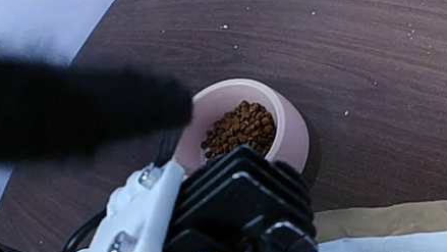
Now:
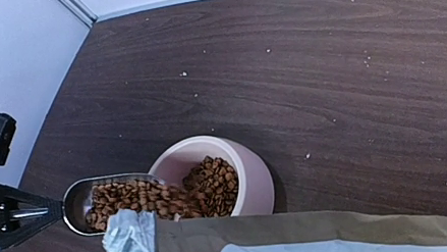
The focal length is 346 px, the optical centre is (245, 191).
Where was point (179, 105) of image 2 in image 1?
[217, 55]
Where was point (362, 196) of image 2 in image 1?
[399, 157]
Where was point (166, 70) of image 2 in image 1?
[206, 22]
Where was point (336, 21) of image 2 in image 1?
out of view
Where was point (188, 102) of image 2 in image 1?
[227, 52]
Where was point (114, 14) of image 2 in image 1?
out of view
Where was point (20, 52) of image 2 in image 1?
out of view
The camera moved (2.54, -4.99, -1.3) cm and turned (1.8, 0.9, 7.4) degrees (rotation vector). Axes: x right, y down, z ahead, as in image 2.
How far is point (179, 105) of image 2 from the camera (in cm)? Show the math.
Match in image 1: (217, 55)
Lens distortion: too large to triangulate
Depth by eye ~ 49.6 cm
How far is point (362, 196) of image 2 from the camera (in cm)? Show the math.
Match in image 1: (399, 157)
Lens distortion: too large to triangulate
Depth by eye ~ 35.1 cm
